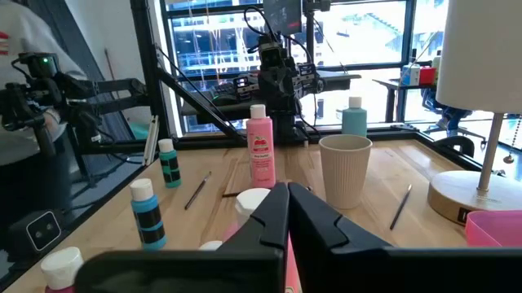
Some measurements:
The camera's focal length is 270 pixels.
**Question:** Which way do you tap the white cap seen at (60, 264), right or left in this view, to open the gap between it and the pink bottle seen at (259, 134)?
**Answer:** Left

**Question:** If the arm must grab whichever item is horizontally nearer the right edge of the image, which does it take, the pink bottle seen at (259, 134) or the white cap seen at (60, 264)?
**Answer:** The pink bottle

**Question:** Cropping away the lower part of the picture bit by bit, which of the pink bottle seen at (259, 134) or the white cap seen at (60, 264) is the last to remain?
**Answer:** The pink bottle

